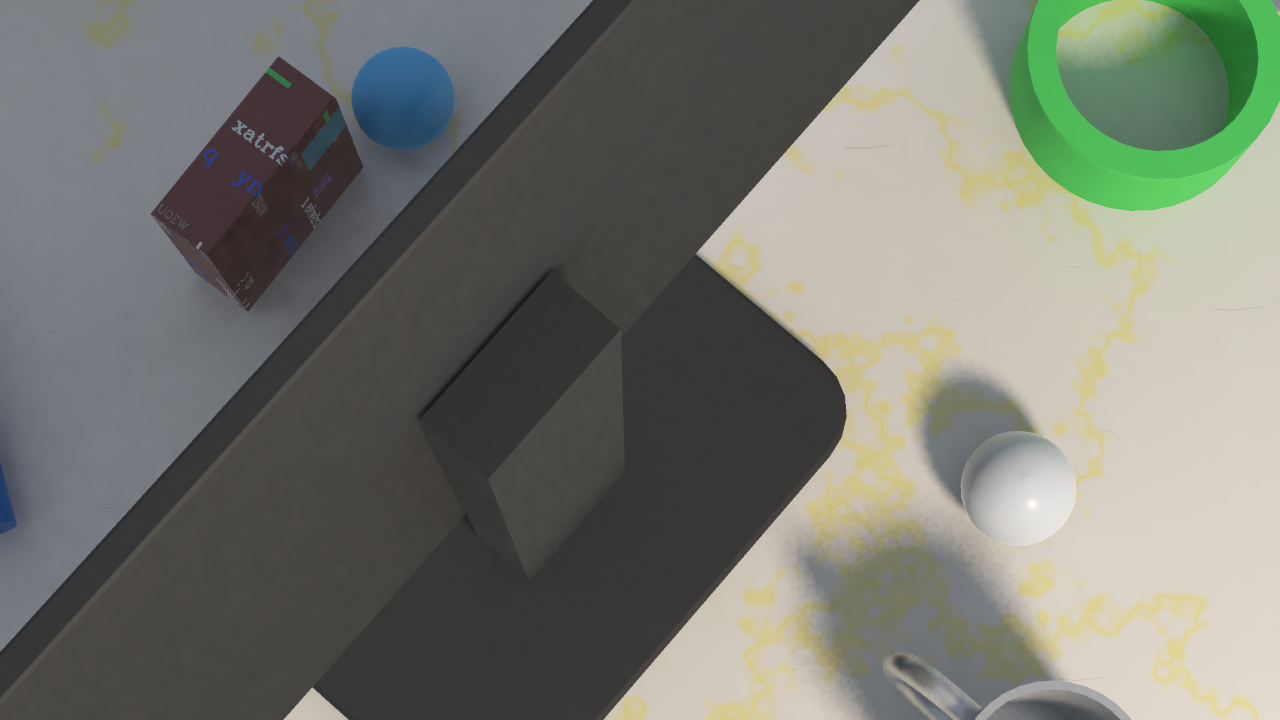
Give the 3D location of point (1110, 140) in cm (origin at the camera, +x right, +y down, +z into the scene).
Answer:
(17.6, -8.2, 94.9)

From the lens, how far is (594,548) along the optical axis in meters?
0.958

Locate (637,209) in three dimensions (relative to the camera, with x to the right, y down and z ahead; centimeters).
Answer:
(-0.1, -4.5, 75.3)

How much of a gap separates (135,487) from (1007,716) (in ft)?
1.122

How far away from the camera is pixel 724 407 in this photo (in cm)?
96.8

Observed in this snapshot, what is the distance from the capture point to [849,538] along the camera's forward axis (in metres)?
0.969

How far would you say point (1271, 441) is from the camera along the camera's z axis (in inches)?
38.43

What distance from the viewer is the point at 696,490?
96.2 centimetres

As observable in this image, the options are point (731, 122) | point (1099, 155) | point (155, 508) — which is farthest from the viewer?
point (1099, 155)

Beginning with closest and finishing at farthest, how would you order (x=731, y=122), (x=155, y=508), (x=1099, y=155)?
(x=155, y=508), (x=731, y=122), (x=1099, y=155)

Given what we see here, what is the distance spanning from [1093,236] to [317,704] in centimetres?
34.9

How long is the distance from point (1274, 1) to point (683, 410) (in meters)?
0.910

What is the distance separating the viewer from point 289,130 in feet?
2.955

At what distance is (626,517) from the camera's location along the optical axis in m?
0.960

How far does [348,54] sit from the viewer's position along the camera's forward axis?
1.005m

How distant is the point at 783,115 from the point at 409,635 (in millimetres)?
248

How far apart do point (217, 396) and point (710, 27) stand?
385 millimetres

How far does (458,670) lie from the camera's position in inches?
37.36

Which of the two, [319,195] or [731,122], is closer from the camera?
[731,122]

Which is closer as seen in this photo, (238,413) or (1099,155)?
(238,413)

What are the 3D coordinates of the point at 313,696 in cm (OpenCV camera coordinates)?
(-12.3, 12.7, 95.7)

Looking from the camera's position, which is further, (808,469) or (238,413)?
(808,469)

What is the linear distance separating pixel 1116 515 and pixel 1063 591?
0.036 meters
